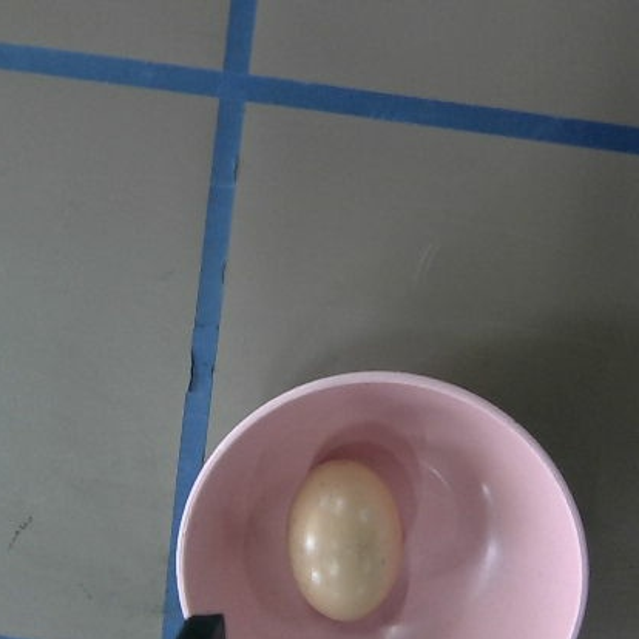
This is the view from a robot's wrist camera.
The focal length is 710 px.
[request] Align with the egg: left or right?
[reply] Left.
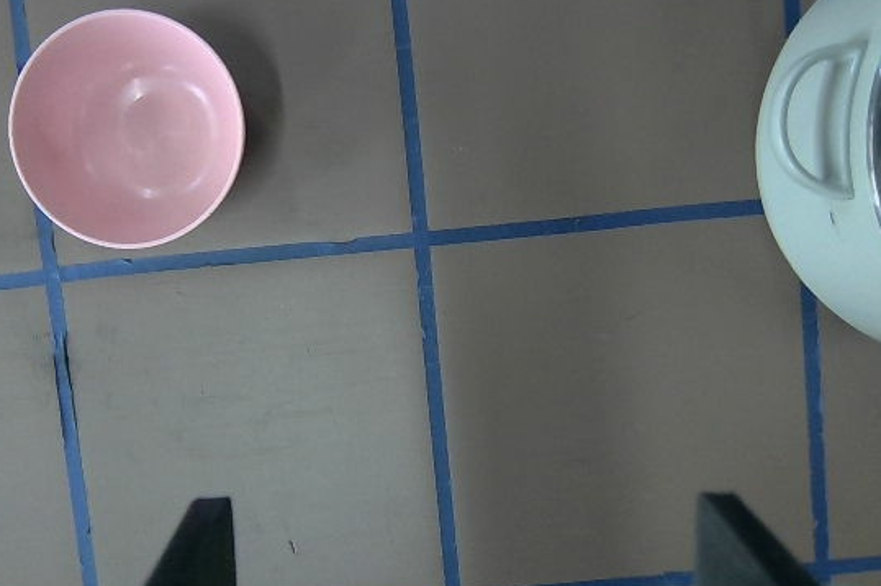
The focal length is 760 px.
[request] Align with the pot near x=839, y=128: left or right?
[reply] Right.
